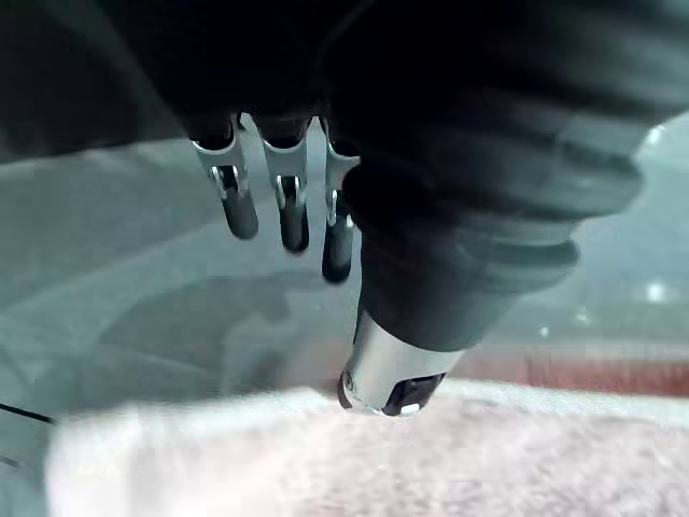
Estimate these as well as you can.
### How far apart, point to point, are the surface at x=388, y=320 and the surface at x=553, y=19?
6 cm

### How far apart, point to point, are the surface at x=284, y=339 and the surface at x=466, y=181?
14 cm

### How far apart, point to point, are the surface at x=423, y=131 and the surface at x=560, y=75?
2 cm

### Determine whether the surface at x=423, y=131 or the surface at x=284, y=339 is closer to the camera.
the surface at x=423, y=131

